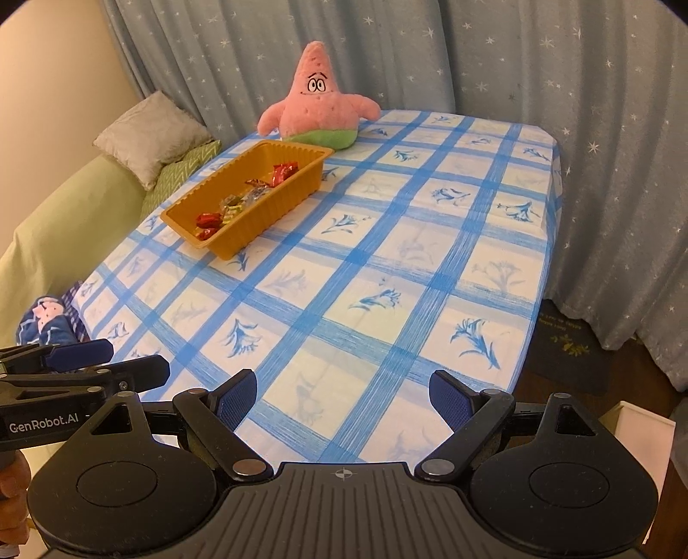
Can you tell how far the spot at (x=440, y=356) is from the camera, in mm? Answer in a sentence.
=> The camera sees the spot at (x=440, y=356) at a depth of 298mm.
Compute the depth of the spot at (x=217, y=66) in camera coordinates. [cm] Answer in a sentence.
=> The spot at (x=217, y=66) sits 102.4cm from the camera.
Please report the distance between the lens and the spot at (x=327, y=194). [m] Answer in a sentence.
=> Measured from the camera, the spot at (x=327, y=194) is 0.527m away.
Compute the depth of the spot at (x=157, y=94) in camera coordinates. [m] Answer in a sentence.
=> From the viewpoint of this photo, the spot at (x=157, y=94) is 1.160m away.
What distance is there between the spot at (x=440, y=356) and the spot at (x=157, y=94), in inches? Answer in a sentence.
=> The actual distance between the spot at (x=440, y=356) and the spot at (x=157, y=94) is close to 67.2in.
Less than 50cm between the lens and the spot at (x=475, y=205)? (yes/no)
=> Yes
